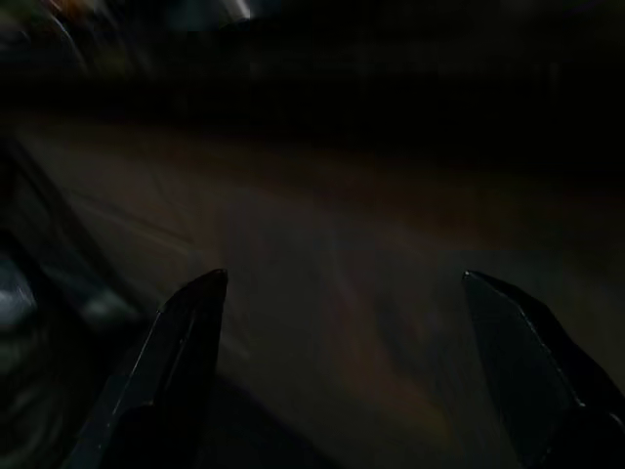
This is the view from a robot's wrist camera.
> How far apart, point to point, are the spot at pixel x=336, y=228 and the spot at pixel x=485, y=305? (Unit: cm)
20.8
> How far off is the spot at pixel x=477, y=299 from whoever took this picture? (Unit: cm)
10.3
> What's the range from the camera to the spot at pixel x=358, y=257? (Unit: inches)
12.1
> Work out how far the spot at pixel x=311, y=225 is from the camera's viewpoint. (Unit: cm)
32.4
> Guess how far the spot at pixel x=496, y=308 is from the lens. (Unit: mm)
93
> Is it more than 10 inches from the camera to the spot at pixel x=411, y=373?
Yes.
